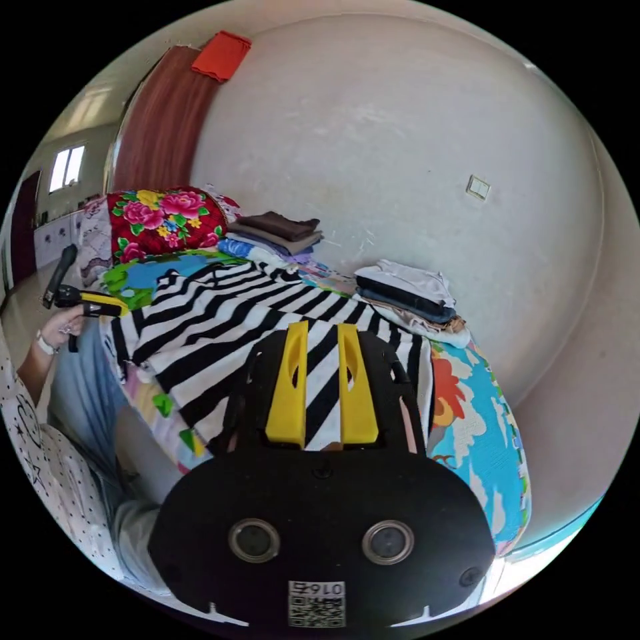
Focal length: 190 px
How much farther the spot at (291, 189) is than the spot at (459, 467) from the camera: 0.901 meters.
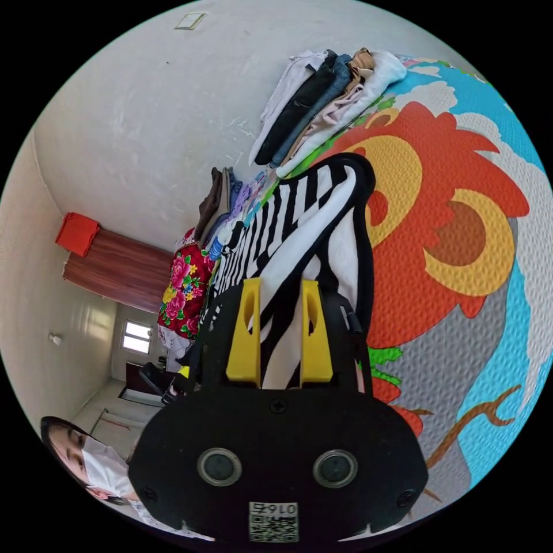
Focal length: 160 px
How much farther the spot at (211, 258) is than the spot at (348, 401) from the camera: 1.167 meters.
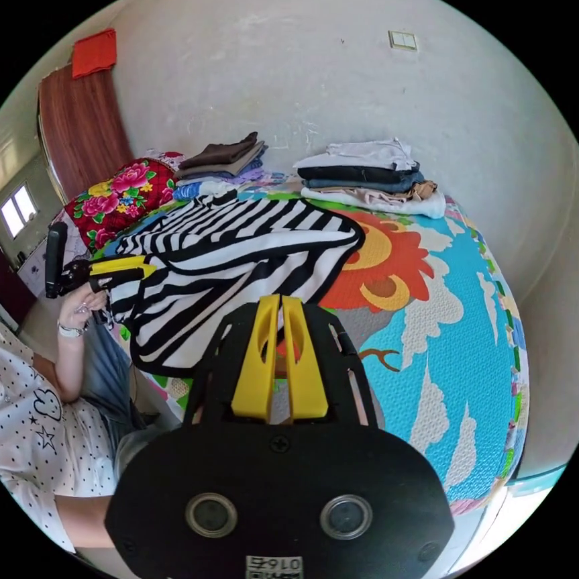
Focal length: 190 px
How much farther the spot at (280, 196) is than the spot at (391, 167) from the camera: 0.328 meters.
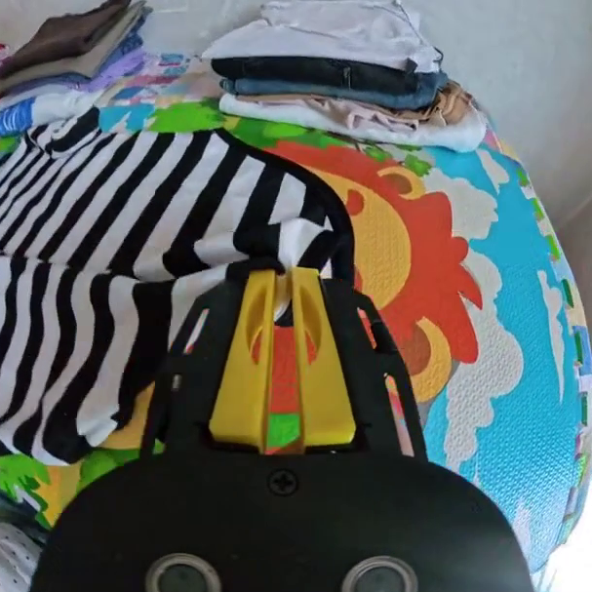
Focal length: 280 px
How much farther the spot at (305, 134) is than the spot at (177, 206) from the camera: 0.110 meters.
